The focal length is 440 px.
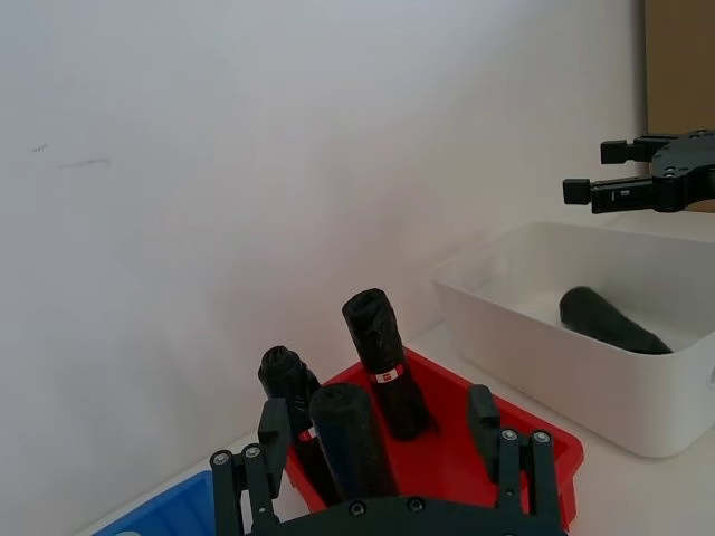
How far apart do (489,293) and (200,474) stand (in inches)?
16.11

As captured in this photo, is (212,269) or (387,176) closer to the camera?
(212,269)

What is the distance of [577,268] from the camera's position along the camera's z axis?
563mm

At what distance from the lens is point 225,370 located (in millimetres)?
509

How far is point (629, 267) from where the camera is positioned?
501 mm

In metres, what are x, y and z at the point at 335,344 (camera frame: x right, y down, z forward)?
(-0.032, 0.108, 0.577)

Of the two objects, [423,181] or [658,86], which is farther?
[658,86]

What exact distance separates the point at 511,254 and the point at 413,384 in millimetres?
265

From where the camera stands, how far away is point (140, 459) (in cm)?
47.9

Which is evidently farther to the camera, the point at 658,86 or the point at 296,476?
the point at 658,86

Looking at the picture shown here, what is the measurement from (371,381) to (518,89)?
19.21 inches

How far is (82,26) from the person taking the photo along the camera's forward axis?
392 millimetres

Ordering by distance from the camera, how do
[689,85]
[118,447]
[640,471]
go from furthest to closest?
[689,85] → [118,447] → [640,471]

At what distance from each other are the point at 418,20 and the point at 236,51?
0.240 meters

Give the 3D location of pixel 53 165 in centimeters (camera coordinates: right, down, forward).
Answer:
(-28.1, -8.8, 39.9)

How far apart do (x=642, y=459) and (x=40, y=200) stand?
570mm

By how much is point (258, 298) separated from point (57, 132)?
0.254 m

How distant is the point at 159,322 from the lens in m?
0.466

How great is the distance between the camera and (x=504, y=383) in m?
0.486

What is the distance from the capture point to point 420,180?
59.5cm

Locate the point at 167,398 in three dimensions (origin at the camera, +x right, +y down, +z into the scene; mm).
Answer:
(-213, 150, 483)

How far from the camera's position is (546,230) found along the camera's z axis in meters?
0.584

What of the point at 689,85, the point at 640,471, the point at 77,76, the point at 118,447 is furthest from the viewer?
the point at 689,85
